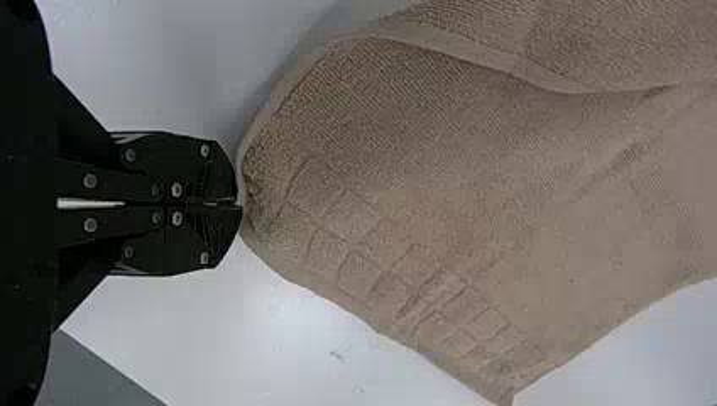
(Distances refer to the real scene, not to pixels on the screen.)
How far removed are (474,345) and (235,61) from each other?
281 mm

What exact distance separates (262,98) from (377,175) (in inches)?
3.33

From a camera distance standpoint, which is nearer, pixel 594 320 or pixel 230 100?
pixel 230 100

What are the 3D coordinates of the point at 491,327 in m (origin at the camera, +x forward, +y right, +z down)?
(0.306, 0.106, 0.105)

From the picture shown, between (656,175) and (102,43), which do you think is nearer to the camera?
(102,43)

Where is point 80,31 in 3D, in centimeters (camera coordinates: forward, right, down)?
(19.7, -15.3, -9.2)

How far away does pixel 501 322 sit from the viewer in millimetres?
306

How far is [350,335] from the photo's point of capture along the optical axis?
0.936 ft

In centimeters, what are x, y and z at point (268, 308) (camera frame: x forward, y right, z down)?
(26.1, -6.8, 7.6)

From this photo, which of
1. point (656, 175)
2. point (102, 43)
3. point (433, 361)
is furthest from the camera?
point (433, 361)

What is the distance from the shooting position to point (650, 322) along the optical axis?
33.4 centimetres

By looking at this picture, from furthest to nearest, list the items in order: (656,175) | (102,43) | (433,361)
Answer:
1. (433,361)
2. (656,175)
3. (102,43)

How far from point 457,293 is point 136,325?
9.19 inches

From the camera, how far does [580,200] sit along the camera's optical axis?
0.897ft

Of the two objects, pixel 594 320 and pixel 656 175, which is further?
pixel 594 320

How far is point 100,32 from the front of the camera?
0.198 meters

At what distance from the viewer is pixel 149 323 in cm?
25.2

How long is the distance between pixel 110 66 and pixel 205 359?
20.8cm

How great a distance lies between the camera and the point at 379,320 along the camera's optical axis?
28.2cm

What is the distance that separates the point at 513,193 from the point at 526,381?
19.4 cm

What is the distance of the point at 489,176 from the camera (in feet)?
0.831

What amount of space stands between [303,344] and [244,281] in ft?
0.241

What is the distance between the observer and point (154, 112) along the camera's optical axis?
21.5 cm
